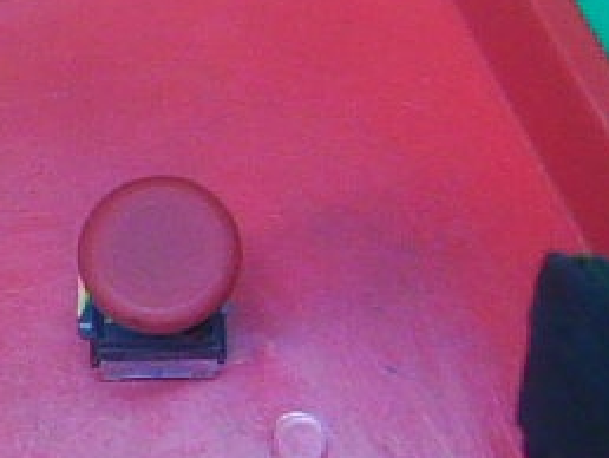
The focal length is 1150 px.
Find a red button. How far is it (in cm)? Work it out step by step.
Pixel: (156, 253)
Edges: (79, 256), (239, 256)
Apparent size = 239 - 79 = 160 px
True size ~ 3.7 cm
Depth = focal length * true size / apparent size = 1150 * 3.7 / 160 = 26.6 cm
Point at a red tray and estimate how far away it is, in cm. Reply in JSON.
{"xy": [293, 5], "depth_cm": 39.2}
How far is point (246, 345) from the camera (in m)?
0.337
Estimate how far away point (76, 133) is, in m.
0.363
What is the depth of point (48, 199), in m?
0.353
